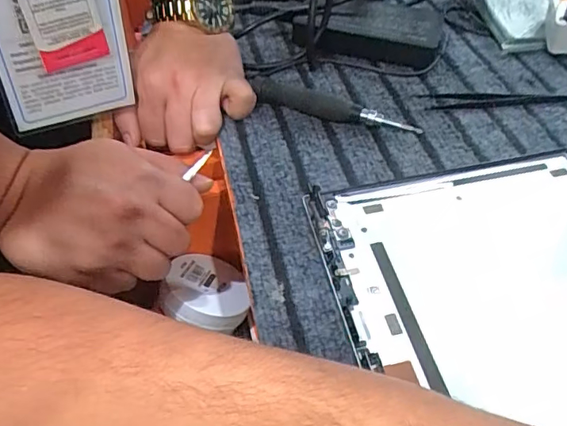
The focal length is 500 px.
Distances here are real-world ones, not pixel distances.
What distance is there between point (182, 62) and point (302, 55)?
11.9cm

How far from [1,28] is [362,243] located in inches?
11.14

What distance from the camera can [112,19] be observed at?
379 millimetres

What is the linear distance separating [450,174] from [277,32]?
0.250 meters

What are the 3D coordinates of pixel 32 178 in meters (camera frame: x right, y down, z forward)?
(-0.161, -0.022, 0.327)

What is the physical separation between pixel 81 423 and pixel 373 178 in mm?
252

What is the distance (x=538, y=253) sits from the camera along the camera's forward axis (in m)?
0.336

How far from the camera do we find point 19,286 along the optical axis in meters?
0.242

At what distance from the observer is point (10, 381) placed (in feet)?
0.717

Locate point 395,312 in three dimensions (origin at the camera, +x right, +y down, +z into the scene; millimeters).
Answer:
(68, 61, 302)

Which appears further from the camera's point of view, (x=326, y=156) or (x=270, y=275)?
(x=326, y=156)

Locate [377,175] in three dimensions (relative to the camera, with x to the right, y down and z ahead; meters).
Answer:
(0.072, -0.028, 0.380)

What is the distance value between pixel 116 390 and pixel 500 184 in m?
0.296

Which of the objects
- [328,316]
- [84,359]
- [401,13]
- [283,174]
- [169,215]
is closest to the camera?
[84,359]

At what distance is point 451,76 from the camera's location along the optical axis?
46.6 centimetres

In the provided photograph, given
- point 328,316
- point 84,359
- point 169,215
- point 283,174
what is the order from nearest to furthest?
point 84,359, point 328,316, point 169,215, point 283,174

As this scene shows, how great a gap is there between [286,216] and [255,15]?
10.20 inches

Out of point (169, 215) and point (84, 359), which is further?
point (169, 215)

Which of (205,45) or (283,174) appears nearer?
(283,174)

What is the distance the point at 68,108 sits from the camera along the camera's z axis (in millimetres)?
406

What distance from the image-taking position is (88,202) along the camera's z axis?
1.048ft

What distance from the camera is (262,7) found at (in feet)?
1.697

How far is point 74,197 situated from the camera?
0.320 metres
